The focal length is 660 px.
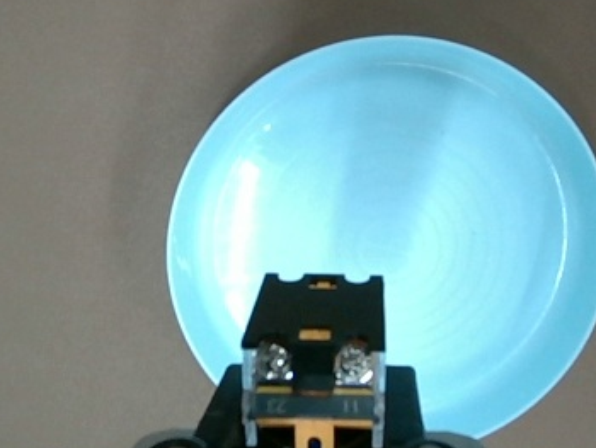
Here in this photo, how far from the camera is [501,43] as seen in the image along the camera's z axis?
0.852 ft

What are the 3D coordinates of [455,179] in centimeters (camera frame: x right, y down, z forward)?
(6.6, -1.9, 27.2)

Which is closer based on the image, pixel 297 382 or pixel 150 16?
pixel 297 382

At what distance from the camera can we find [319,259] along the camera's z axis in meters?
0.285

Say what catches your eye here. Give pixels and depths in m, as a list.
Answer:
- orange switch [315,356]: 0.126 m

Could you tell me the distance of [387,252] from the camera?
0.283 m

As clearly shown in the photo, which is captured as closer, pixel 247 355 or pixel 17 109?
pixel 247 355

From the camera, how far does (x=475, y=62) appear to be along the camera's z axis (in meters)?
0.250

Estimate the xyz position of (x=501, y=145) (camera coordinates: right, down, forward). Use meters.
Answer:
(0.084, -0.032, 0.265)

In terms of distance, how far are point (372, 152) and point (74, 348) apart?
0.523 ft

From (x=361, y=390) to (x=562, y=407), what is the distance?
8.76 inches

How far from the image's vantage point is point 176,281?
28.0 cm

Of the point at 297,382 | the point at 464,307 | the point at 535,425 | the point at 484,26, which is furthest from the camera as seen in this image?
the point at 535,425

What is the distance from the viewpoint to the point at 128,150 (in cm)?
28.0

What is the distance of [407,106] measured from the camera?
263 mm

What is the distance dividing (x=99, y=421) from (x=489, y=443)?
182mm

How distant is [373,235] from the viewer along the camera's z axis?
0.281m
